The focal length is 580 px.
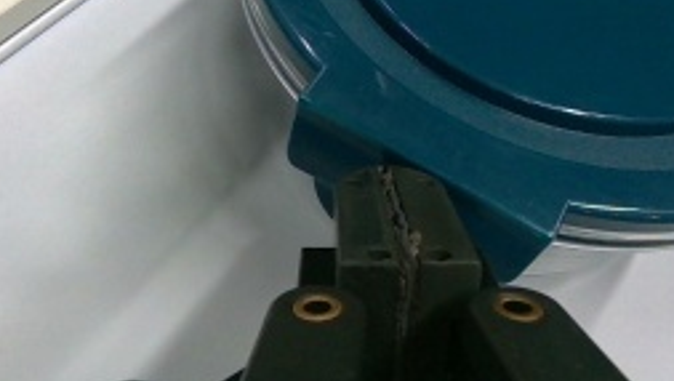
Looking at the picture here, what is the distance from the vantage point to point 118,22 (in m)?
0.19

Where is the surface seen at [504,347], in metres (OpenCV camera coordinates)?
(0.019, 0.018, 0.064)

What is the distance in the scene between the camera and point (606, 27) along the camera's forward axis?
0.11 m

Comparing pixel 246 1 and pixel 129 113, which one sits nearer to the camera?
pixel 246 1

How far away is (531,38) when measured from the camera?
102 millimetres

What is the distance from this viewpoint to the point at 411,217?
0.08 m

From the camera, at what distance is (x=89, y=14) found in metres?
0.19

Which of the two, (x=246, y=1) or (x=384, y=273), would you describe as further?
(x=246, y=1)

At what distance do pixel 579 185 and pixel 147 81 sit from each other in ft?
0.45

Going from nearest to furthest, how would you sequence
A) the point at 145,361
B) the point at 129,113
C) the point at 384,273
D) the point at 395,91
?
the point at 384,273
the point at 395,91
the point at 145,361
the point at 129,113

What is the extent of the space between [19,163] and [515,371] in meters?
0.15

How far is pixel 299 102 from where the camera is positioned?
92 mm

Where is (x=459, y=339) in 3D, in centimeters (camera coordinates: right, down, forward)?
(1.6, 1.9, 7.4)

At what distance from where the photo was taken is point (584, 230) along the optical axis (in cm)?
9.3

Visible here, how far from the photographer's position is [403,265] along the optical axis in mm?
75

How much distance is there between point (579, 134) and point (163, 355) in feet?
0.36

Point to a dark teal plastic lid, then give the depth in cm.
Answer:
[579,25], 10.5 cm

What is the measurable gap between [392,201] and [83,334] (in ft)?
0.32
